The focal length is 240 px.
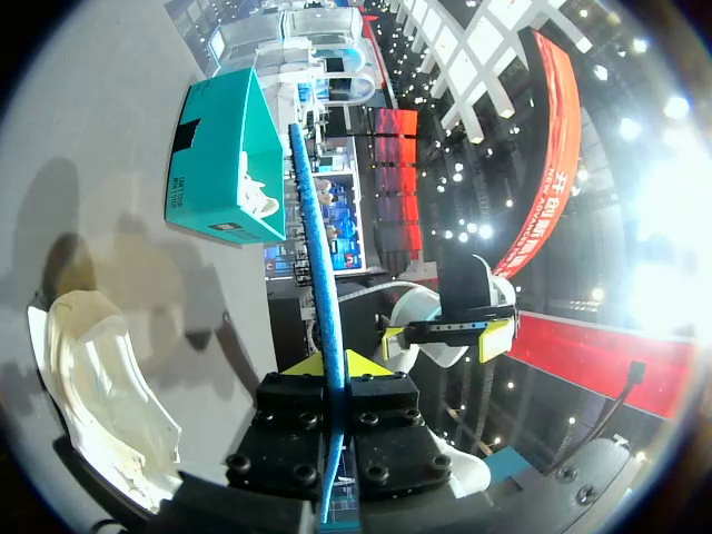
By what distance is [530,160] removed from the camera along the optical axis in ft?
10.732

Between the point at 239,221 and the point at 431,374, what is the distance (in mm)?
7273

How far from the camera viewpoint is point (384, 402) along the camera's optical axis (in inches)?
2.56

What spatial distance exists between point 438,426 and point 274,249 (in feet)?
23.725

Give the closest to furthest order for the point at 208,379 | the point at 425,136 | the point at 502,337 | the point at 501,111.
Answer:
the point at 502,337 → the point at 208,379 → the point at 501,111 → the point at 425,136

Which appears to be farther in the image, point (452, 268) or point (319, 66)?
point (319, 66)

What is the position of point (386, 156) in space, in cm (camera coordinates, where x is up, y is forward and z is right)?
(323.0, 632.4, 111.6)

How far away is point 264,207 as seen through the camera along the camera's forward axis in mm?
562

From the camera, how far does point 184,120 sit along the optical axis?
0.286m

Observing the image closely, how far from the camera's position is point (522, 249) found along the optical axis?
11.775 feet

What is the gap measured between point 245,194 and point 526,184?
5079mm

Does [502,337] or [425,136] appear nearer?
[502,337]

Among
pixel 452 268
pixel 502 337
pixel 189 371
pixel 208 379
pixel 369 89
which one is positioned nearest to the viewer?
pixel 502 337

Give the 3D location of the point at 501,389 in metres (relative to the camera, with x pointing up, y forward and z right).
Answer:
(-2.965, 4.196, 3.664)

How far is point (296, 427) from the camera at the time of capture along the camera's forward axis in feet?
0.206

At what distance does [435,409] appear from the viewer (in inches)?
247.32

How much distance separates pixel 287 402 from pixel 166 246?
1.179ft

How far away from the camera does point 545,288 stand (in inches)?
132.67

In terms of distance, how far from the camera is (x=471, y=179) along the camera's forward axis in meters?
5.019

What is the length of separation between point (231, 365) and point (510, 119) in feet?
19.253

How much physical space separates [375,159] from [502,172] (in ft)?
11.756

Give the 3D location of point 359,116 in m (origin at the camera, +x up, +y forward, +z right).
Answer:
(4.465, 5.985, 0.338)

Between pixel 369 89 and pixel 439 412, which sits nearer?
pixel 369 89
